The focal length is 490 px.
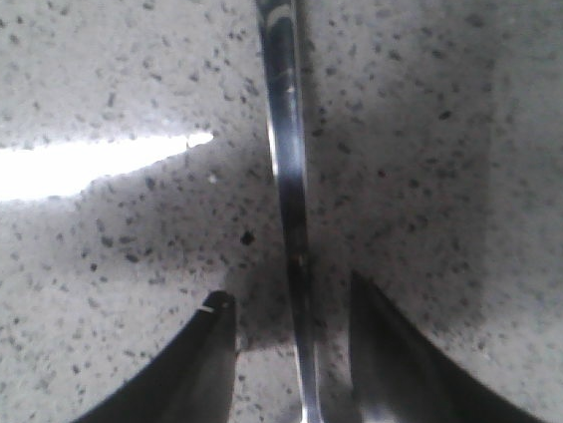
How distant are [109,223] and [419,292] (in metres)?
0.081

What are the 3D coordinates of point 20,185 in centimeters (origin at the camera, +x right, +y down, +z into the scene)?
(-6.1, -0.6, 11.7)

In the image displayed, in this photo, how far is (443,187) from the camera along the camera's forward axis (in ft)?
0.392

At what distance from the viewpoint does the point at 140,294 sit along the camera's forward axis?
128 millimetres

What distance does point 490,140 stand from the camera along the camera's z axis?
0.115 metres

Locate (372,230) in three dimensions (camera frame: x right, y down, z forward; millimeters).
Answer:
(23, 5, 123)

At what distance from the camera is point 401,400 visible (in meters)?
0.075

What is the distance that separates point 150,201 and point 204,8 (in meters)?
0.046

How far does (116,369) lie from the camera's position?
0.136 m

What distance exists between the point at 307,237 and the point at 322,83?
0.038 m

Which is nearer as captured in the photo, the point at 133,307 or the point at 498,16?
the point at 498,16

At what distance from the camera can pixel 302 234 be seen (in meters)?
0.123

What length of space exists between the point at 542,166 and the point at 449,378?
67mm

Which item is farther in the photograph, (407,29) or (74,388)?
(74,388)

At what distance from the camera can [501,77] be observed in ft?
0.362

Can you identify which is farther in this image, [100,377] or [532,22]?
[100,377]

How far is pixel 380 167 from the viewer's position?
117 mm

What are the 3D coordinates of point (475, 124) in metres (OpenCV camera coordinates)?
(0.045, -0.020, 0.114)

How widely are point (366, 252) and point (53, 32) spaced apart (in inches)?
3.47

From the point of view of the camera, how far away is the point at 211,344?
8.9 centimetres

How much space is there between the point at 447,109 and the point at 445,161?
0.041ft
